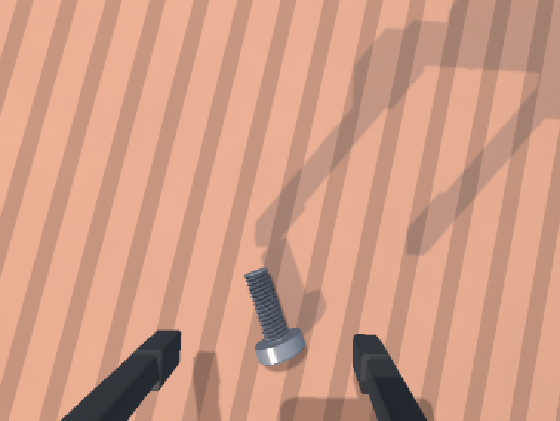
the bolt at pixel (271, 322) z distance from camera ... 187 mm.
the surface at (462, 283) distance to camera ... 196 mm.
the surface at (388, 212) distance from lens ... 198 mm.
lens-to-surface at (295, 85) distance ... 202 mm.
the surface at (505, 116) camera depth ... 194 mm.
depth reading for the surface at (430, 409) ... 197 mm.
